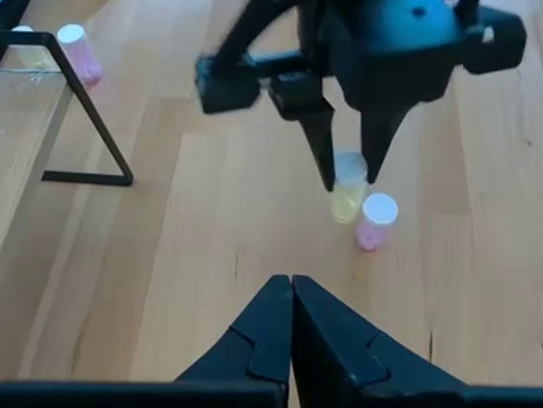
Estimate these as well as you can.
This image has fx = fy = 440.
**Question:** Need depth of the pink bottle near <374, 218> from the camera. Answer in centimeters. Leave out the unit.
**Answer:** 33.4

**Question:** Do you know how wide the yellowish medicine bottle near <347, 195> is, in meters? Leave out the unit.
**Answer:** 0.026

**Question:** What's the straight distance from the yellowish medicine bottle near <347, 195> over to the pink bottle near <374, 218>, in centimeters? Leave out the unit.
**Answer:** 3.3

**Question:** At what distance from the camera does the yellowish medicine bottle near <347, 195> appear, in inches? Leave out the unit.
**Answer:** 12.6

